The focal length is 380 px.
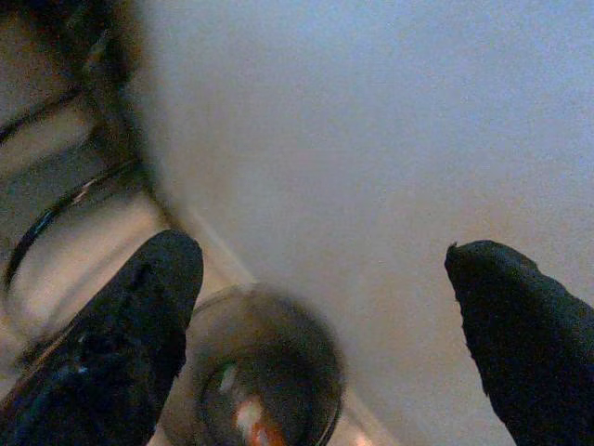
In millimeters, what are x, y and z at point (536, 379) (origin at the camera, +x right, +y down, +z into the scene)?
(44, 29, 69)

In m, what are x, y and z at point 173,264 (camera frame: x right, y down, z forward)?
(-0.028, 0.010, 0.085)

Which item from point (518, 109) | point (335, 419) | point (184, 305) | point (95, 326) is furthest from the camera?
point (335, 419)

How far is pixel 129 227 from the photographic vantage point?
86.1 cm

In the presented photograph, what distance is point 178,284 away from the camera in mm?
85

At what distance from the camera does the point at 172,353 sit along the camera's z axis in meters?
0.079

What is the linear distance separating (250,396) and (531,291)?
25.52 inches

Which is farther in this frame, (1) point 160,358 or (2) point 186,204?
(2) point 186,204

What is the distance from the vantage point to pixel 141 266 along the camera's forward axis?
0.249 ft

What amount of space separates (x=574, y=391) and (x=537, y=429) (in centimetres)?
1.3

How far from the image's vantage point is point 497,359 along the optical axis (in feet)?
0.265

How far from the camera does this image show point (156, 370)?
0.072 meters

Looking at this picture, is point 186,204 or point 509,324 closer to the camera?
point 509,324

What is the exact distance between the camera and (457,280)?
0.098m

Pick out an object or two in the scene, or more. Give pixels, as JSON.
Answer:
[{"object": "bin", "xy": [261, 380]}]

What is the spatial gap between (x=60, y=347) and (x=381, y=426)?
2.178 feet

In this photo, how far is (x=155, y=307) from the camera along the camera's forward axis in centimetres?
7.5

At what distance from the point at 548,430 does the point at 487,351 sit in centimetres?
2.0
